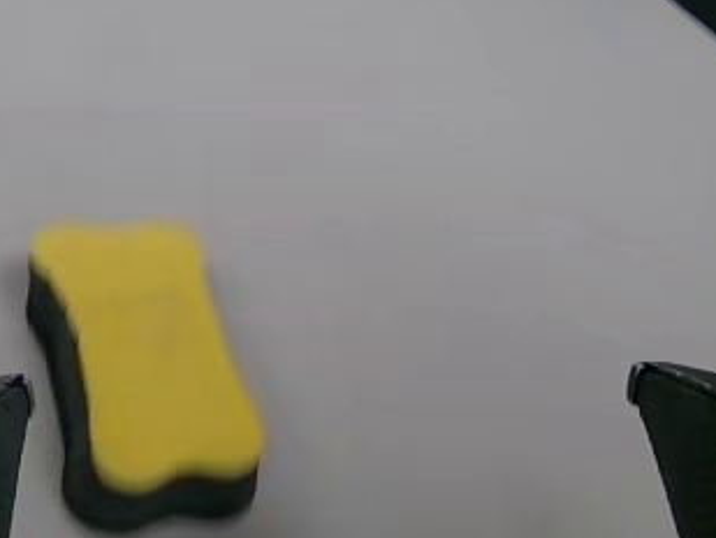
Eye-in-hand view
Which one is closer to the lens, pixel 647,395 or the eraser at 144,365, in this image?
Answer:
pixel 647,395
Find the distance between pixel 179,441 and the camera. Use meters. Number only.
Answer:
0.159
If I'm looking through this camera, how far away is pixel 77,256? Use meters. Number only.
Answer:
0.184
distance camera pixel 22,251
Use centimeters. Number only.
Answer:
20.4
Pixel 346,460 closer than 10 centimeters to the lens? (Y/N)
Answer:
N
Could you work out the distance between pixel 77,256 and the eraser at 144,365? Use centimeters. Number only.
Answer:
3.1
